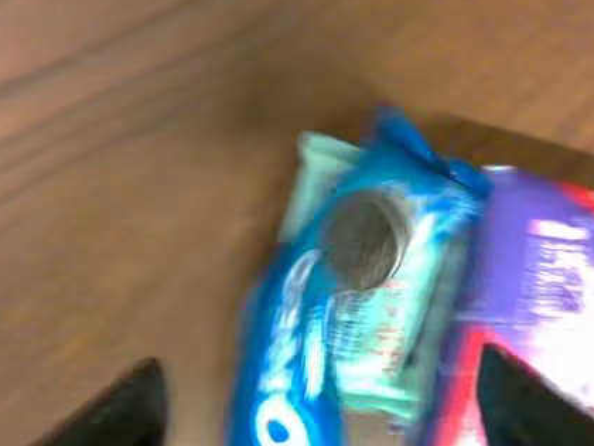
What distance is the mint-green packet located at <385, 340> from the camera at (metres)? 0.195
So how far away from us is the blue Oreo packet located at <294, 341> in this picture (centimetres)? 19.0
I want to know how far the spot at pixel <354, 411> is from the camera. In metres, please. 0.227
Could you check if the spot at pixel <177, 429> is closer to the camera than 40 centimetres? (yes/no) Yes
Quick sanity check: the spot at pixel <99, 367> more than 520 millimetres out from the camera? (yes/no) No
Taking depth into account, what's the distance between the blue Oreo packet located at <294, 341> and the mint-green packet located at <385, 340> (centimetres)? 3.9
